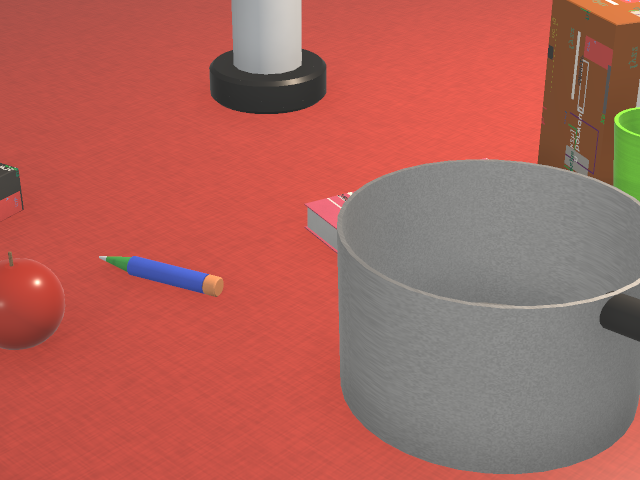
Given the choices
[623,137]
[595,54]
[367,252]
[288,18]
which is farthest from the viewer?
[288,18]

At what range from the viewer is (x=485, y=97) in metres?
1.241

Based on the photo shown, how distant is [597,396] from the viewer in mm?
683

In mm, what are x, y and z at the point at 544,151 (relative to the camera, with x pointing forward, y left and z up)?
(1063, -202, 80)

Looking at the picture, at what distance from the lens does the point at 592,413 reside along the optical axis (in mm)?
688

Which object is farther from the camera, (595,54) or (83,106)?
(83,106)

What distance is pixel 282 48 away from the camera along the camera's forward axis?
1.193 meters

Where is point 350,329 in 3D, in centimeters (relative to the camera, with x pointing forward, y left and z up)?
(71.9, -1.9, -5.4)

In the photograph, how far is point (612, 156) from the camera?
0.983 meters

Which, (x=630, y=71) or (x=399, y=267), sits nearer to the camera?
(x=399, y=267)

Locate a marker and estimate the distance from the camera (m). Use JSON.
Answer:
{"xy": [168, 274], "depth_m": 0.882}

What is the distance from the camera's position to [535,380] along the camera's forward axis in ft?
2.170

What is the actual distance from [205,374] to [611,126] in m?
0.408

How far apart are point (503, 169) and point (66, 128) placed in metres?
0.520

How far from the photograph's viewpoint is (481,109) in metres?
1.210

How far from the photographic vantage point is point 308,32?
143.7cm

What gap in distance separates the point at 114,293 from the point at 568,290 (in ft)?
1.088

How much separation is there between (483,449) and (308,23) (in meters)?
0.882
